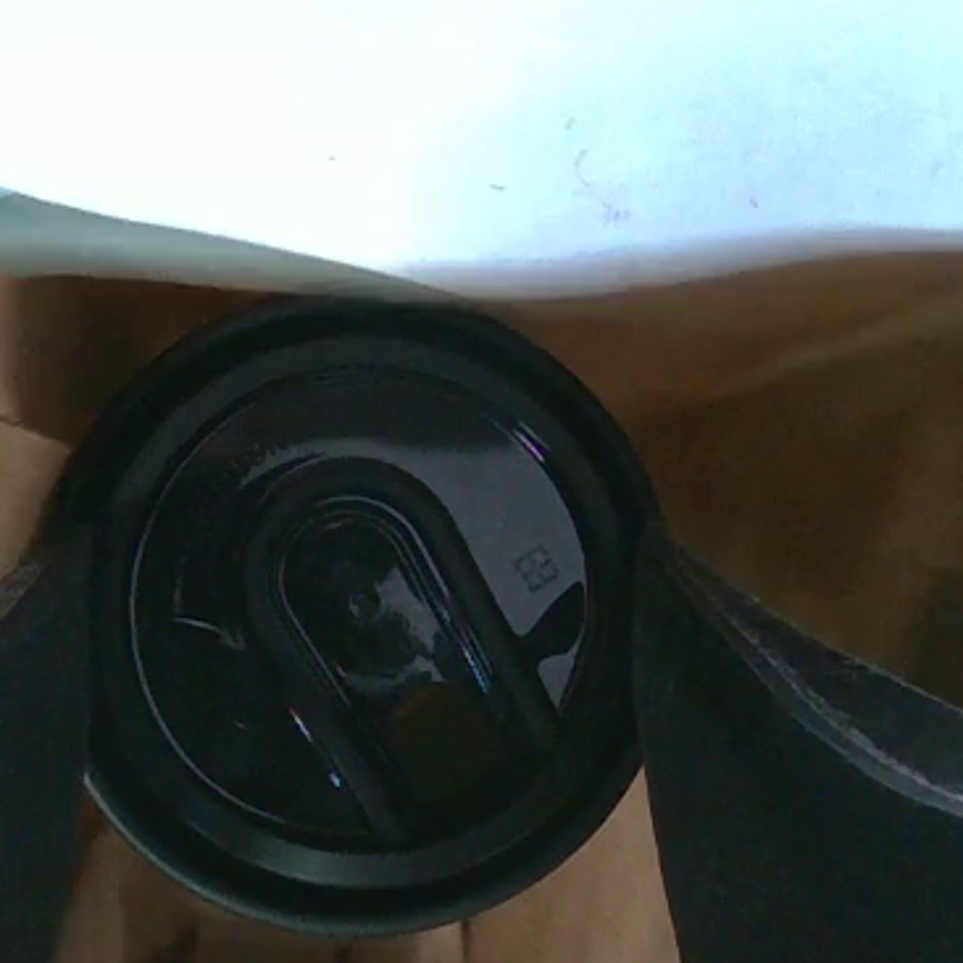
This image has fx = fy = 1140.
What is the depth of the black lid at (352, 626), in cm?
14.0
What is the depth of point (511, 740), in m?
0.144
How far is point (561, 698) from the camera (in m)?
0.144
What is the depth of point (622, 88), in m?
0.443
